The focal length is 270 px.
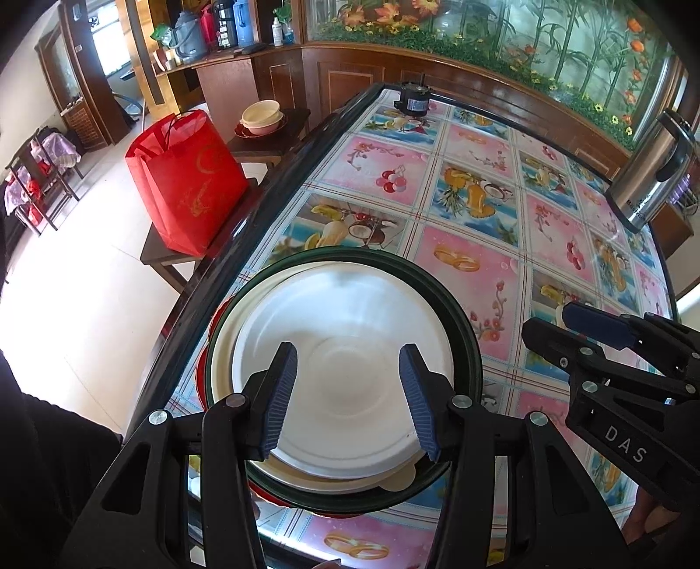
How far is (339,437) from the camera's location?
14.7cm

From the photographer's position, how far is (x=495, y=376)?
0.21m

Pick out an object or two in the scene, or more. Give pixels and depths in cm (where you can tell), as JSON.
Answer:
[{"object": "white plate", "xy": [341, 350], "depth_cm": 19.1}, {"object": "table", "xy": [460, 244], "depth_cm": 28.2}, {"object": "kettle", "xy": [652, 174]}, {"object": "dark green plate", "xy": [463, 332], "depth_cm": 16.1}]

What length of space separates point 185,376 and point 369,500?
19.4 cm

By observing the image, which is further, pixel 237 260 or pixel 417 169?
pixel 417 169

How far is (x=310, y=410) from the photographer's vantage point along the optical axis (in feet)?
0.54

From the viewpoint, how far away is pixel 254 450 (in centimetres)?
6.2

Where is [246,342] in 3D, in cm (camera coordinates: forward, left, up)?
(15.5, 6.1, -3.4)

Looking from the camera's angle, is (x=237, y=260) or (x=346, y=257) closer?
(x=346, y=257)

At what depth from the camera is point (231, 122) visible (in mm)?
1242

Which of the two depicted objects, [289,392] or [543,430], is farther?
[289,392]

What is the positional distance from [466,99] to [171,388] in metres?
1.36

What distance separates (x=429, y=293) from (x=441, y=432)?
0.12 metres

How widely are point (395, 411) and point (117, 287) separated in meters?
1.57

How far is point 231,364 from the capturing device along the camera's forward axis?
14.9 centimetres

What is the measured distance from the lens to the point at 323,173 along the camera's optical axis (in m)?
0.34

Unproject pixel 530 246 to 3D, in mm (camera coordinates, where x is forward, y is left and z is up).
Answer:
(285, -234, 51)

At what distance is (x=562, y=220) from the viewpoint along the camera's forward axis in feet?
1.03
